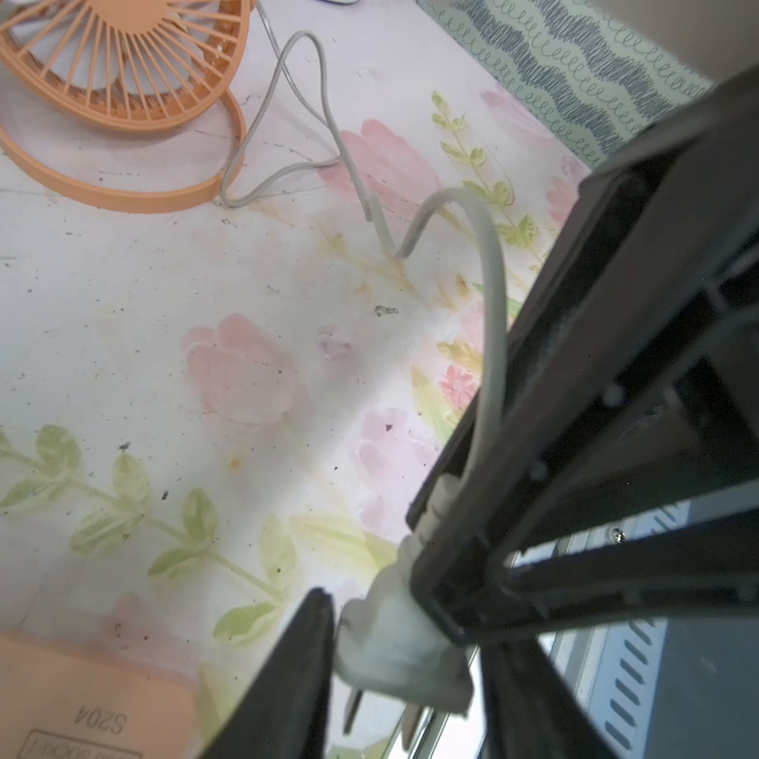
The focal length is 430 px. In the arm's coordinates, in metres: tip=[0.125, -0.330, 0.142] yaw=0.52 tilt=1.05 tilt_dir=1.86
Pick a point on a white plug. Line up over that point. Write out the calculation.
White plug: pixel (420, 673)
Where the gripper would land: (405, 610)
Offset right in the picture: about -0.002 m
Offset up in the picture: about -0.010 m
Picture right, in the arm's axes = (cos(yaw), sin(yaw)) = (cos(0.52), sin(0.52)) = (0.868, 0.497)
Picture up, in the arm's axes = (-sin(yaw), cos(yaw)) = (-0.497, 0.868)
Move = offset right * picture right + offset up * picture up = -0.002 * (0.868, 0.497) + (-0.010) * (-0.497, 0.868) = (0.003, -0.010) m
New position = tip + move = (0.125, -0.330) + (0.003, -0.010) = (0.128, -0.340) m
Distance to move = sqrt(0.003^2 + (-0.010)^2) = 0.010 m
Lined up already (within 0.02 m)? 0.010 < 0.02, so yes
